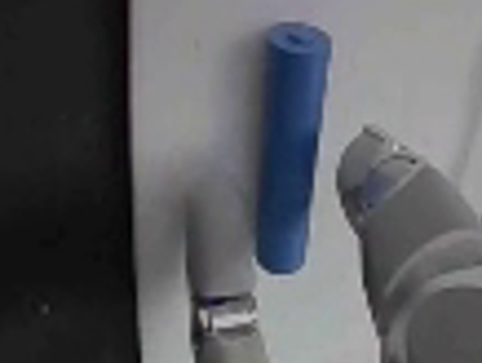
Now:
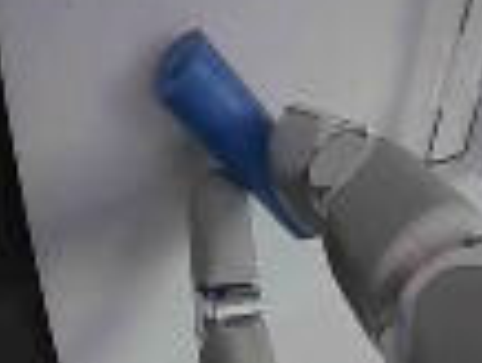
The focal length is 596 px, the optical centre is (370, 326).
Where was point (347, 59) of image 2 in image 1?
[421, 122]
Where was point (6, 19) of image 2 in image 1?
[140, 57]
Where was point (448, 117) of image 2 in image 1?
out of view
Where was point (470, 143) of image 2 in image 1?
out of view
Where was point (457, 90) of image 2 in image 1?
out of view
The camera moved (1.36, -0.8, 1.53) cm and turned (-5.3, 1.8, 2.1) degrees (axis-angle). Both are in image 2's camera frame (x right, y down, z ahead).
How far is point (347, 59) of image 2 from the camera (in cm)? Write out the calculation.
Same point in image 1: (421, 122)
Lens distortion: too large to triangulate
Estimated depth ≈ 15.0 cm
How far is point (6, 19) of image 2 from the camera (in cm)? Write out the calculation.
Same point in image 1: (140, 57)
Lens distortion: too large to triangulate
Estimated depth ≈ 9.1 cm
